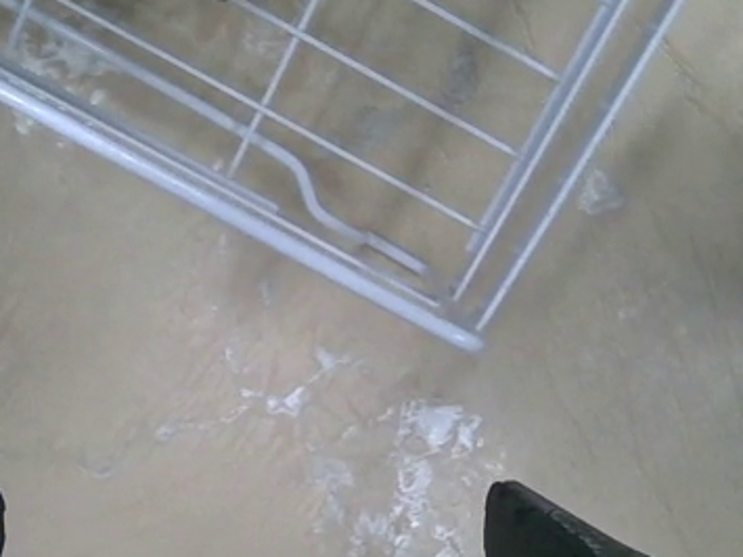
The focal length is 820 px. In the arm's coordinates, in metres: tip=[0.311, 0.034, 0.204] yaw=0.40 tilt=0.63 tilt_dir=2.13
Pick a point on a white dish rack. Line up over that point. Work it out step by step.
White dish rack: pixel (432, 47)
Where the gripper would land: (312, 330)
Gap right in the image ≈ 0.043 m
Gap up in the image ≈ 0.109 m
Image right, in the arm's axes = (cos(yaw), sin(yaw)) = (cos(0.40), sin(0.40)) = (0.921, 0.389)
Image up, in the arm's axes = (-sin(yaw), cos(yaw)) = (-0.389, 0.921)
Move = gap right * image right + gap up * image up = 0.043 * (0.921, 0.389) + 0.109 * (-0.389, 0.921) = (-0.003, 0.117) m
New position = tip + move = (0.311, 0.034) + (-0.003, 0.117) = (0.308, 0.151) m
Distance to move = sqrt((-0.003)^2 + 0.117^2) = 0.117 m
Lined up before moving (within 0.02 m)? 0.117 >= 0.02, so no
